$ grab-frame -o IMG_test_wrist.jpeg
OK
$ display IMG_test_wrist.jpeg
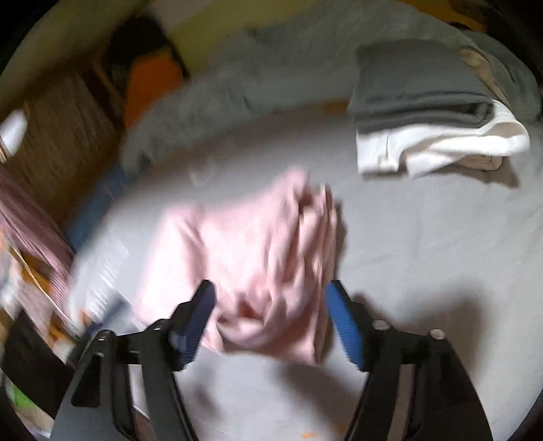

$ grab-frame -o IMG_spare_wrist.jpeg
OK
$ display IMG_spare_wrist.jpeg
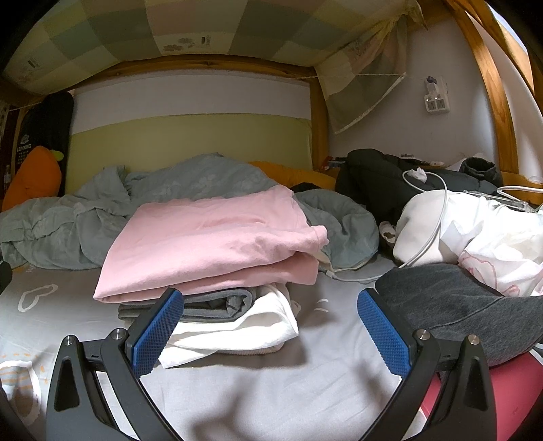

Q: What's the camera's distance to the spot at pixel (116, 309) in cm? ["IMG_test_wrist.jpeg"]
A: Roughly 26.4 centimetres from the viewpoint.
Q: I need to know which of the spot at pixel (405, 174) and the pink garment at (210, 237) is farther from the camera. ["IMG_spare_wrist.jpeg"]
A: The spot at pixel (405, 174).
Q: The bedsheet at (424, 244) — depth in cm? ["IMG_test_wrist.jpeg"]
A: I'd estimate 14.0 centimetres.
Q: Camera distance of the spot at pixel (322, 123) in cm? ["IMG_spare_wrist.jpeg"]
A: It's about 103.0 centimetres away.
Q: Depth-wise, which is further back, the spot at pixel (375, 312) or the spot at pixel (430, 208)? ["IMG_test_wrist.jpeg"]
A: The spot at pixel (430, 208) is the more distant one.
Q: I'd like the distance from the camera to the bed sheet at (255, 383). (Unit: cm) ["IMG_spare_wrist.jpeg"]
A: About 15.9 centimetres from the camera.
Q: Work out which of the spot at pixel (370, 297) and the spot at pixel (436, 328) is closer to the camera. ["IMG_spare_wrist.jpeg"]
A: The nearer one is the spot at pixel (370, 297).
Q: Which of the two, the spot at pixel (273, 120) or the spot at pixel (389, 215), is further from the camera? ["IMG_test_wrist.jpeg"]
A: The spot at pixel (273, 120), I'd say.
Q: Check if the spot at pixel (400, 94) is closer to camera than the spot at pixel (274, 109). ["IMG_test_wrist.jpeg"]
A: yes
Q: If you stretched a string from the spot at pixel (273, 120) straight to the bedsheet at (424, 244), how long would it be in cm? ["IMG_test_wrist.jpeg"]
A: That's roughly 38.6 centimetres.
